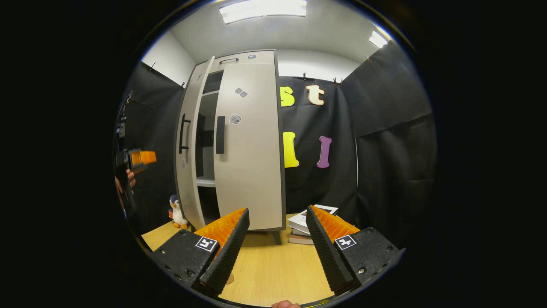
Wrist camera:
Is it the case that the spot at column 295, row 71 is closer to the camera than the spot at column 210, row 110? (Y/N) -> N.
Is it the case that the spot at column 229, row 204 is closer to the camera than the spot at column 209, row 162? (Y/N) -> Y.
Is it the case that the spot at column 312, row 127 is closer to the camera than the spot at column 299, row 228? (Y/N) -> N.
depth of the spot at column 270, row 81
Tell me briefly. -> Looks like 42.7 cm.
